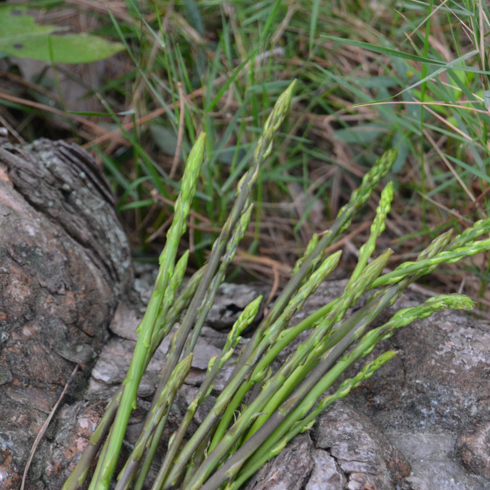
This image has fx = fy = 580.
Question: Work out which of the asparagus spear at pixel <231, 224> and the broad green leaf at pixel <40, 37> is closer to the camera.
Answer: Between the asparagus spear at pixel <231, 224> and the broad green leaf at pixel <40, 37>, the one more in the foreground is the asparagus spear.

